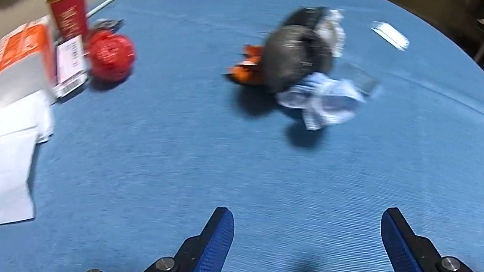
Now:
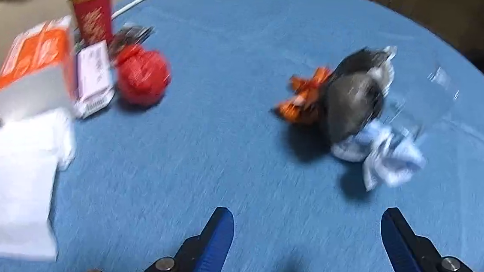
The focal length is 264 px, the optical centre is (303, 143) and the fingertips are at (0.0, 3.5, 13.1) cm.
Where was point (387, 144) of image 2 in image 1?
[327, 91]
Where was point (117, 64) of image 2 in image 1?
[88, 49]
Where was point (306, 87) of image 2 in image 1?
[257, 53]
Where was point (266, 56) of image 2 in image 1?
[225, 33]
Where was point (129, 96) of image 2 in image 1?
[98, 74]
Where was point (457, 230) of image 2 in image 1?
[417, 178]
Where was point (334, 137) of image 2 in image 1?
[275, 89]
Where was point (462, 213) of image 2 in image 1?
[423, 163]
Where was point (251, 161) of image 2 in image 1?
[204, 120]
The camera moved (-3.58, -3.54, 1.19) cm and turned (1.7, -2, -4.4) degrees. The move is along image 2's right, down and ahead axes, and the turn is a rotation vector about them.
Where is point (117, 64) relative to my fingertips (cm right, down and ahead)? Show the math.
Match in image 1: (88, 49)
Lens distortion: too large to triangulate
Estimated depth ≈ 19.0 cm
Right of the camera ≈ -17.2 cm
Down from the camera ≈ -7.3 cm
From the fingertips = (right, down, depth) − fingertips = (-17.2, -7.3, 19.0) − (0.0, 3.5, 13.1) = (-17.2, -10.8, 5.9) cm
Between the fingers? no
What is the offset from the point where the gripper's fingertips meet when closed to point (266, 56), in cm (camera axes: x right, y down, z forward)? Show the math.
Match in image 1: (225, 33)
Lens distortion: too large to triangulate
Estimated depth ≈ 31.8 cm
Right of the camera ≈ -4.8 cm
Down from the camera ≈ -11.0 cm
From the fingertips = (right, down, depth) − fingertips = (-4.8, -11.0, 31.8) − (0.0, 3.5, 13.1) = (-4.8, -14.5, 18.7) cm
Between the fingers? no
